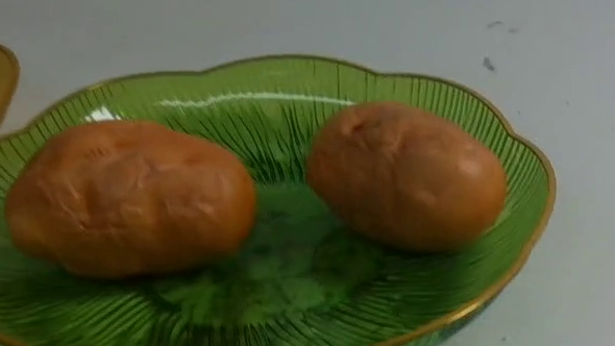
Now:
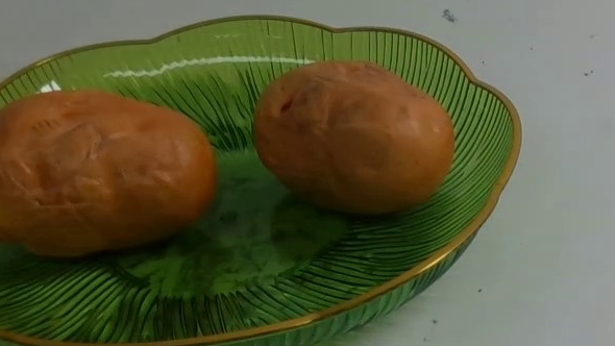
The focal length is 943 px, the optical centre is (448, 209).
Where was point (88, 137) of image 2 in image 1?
[137, 166]
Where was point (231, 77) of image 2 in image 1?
[275, 113]
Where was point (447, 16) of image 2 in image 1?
[487, 64]
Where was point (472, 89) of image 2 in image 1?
[509, 142]
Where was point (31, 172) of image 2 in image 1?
[79, 197]
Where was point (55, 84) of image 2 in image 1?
[105, 110]
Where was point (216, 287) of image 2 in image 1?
[245, 317]
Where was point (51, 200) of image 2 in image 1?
[95, 224]
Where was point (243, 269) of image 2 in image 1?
[273, 301]
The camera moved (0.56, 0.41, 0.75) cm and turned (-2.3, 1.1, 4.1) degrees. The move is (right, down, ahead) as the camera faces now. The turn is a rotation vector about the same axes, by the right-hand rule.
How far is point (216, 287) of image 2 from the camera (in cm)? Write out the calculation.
In image 1: (245, 317)
Lens distortion: small
Corrected for the turn = (245, 317) rotated by (2.3, -1.1, -4.1) degrees = (234, 294)
Parallax in x = 234 − 216 = 18 px
Pixels from centre = 234 − 448 = -214 px
Depth = (focal length × move right − pixels from centre × move ahead) / parallax = (943 × 0.56 − (-214) × 0.75) / 18 = (528.08 − (-160.5)) / 18 = 688.58 / 18 = 38.3 cm
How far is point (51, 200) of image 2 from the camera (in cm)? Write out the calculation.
In image 1: (95, 224)
Lens distortion: small
Corrected for the turn = (95, 224) rotated by (2.3, -1.1, -4.1) degrees = (75, 212)
Parallax in x = 75 − 51 = 24 px
Pixels from centre = 75 − 448 = -373 px
Depth = (focal length × move right − pixels from centre × move ahead) / parallax = (943 × 0.56 − (-373) × 0.75) / 24 = (528.08 − (-279.75)) / 24 = 807.83 / 24 = 33.7 cm
